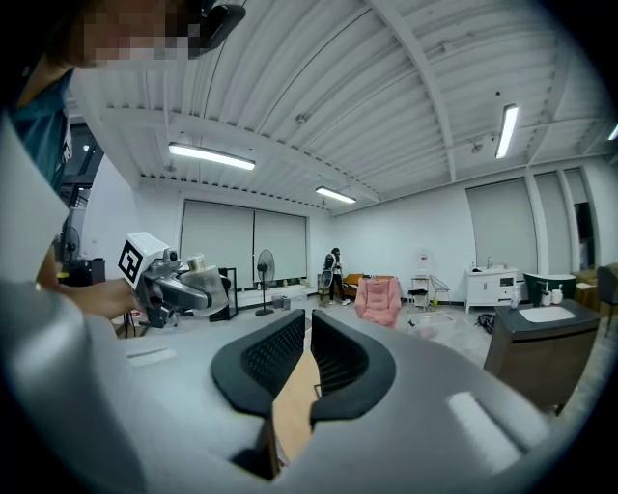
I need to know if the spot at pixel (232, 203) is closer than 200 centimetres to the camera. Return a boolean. False
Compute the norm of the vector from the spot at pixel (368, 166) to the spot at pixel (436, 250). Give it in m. Close to 2.465 metres.
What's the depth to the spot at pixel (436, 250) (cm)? It's roughly 274.9 centimetres from the lens.
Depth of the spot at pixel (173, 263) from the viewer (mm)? Depth: 217 millimetres.
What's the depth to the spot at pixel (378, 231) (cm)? Maybe 398.6 centimetres.
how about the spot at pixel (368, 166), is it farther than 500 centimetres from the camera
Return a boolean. False
